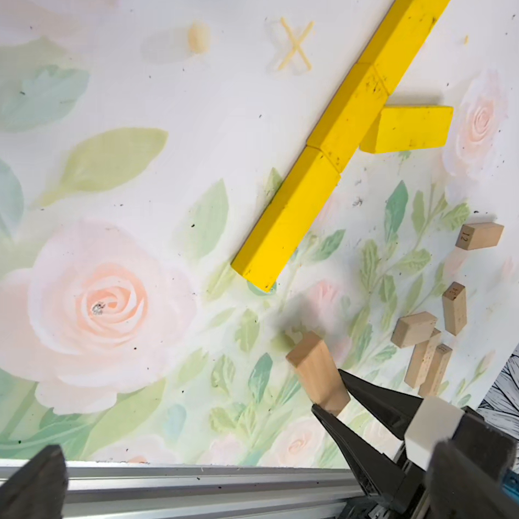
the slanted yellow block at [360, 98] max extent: 2.3 inches.
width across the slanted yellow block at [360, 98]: 1.2 inches.
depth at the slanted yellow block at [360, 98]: 9.2 inches.
